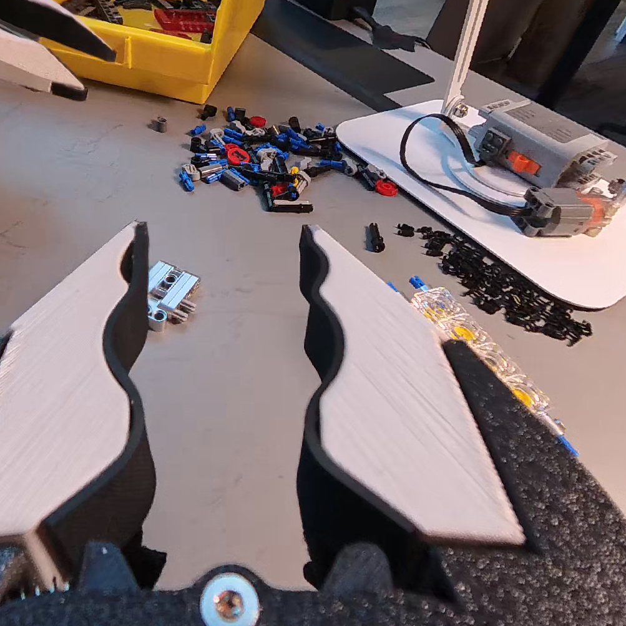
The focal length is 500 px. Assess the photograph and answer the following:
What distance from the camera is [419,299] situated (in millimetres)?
232

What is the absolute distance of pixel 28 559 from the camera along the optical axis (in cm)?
5.8

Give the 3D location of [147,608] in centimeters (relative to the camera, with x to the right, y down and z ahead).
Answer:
(-1.7, 3.0, 5.1)

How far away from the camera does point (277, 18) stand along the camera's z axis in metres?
0.562

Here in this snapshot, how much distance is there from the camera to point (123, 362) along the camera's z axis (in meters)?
0.099

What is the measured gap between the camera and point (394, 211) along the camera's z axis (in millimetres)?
348

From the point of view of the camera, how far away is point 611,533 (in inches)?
2.83

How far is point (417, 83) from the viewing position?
1.676 ft

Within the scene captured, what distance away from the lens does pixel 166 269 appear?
0.251 metres

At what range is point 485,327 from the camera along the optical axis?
0.958 feet
